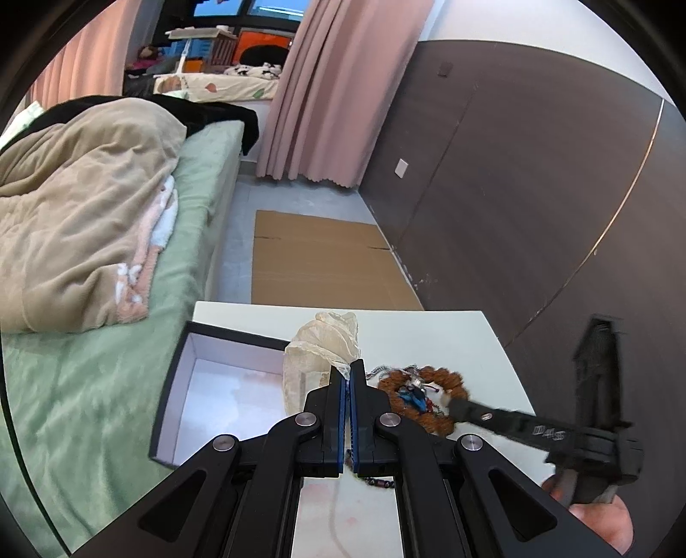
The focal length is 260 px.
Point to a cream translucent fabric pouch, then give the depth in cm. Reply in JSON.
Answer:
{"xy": [322, 348], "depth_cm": 12.7}

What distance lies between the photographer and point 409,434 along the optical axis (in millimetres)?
71

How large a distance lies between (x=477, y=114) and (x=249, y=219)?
3.651ft

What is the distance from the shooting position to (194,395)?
0.198 meters

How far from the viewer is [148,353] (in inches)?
8.32

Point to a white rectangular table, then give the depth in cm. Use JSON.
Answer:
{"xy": [450, 335], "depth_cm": 36.0}

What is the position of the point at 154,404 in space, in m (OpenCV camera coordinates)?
(-0.177, 0.098, 0.183)

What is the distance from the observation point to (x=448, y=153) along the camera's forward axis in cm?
92.3

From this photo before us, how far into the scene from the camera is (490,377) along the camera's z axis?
1.067 feet

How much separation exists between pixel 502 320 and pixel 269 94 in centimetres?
158.9

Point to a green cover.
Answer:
(77, 386)

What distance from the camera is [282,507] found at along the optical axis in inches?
1.75

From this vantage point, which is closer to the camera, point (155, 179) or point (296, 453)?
point (296, 453)

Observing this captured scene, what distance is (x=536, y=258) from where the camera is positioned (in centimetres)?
60.5

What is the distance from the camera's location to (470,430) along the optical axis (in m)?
0.258

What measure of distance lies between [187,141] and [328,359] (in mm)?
874

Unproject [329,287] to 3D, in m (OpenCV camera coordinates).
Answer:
(-0.062, -0.040, 1.012)

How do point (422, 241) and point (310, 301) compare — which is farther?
point (422, 241)

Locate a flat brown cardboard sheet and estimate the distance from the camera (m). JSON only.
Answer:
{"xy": [317, 262], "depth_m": 1.096}

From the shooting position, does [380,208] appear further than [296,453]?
Yes

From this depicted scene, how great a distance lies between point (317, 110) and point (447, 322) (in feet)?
4.576
